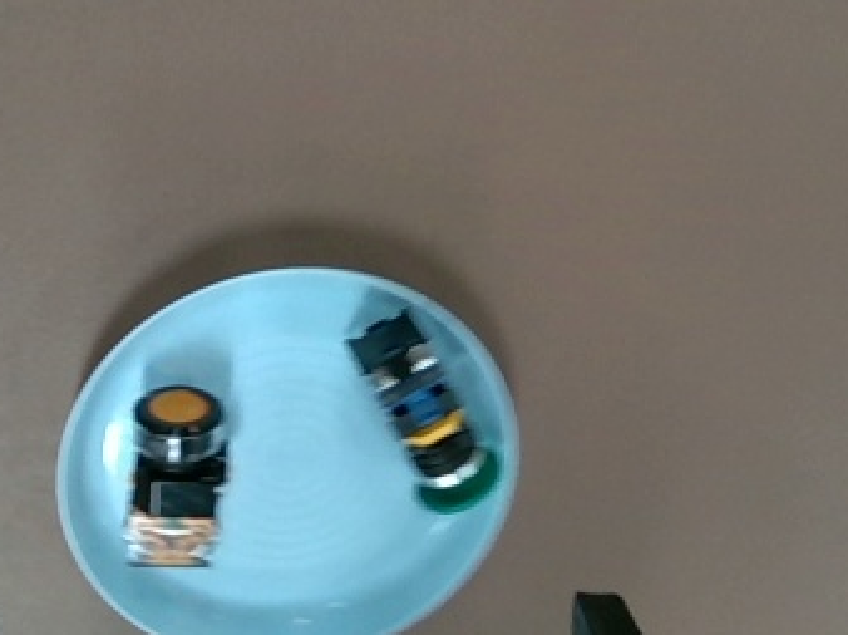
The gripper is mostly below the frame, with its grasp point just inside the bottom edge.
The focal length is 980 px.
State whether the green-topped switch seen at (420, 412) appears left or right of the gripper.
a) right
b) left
a
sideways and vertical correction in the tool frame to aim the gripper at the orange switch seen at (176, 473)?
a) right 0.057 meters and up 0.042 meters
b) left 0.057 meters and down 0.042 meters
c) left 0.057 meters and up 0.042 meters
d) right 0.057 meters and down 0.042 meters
b
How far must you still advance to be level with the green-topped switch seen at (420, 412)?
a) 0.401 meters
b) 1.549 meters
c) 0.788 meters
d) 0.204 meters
d
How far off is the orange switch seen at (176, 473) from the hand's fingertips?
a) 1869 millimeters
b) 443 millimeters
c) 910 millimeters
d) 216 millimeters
d
